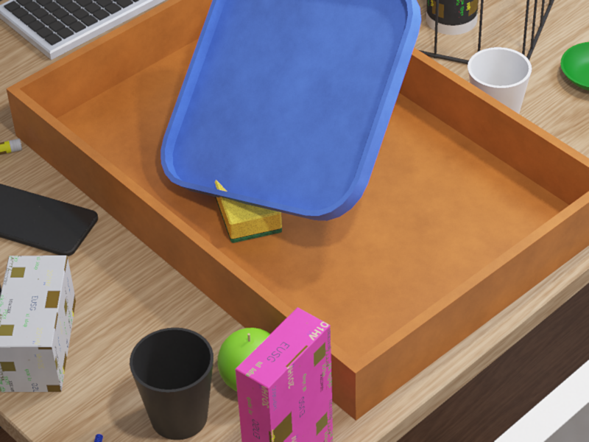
Q: camera to the box near (35,323) distance pls
(Unit: feet) Digits only.
A: 5.3
Q: i need the depth for pixel (266,80)
(Unit: feet) Digits only.
A: 5.9
Q: In this image, which is closer: pixel (491,435) or pixel (485,151)?
A: pixel (485,151)
Q: Checking: how far is the cup near (501,75) from my camera right now? (Unit: feet) Digits only.
A: 6.3
Q: how far away is pixel (455,214) from the camera in this shot
(Unit: feet) Digits only.
A: 5.9
Q: I'd like the distance from the camera to pixel (532,385). (Unit: feet) Digits only.
A: 8.6
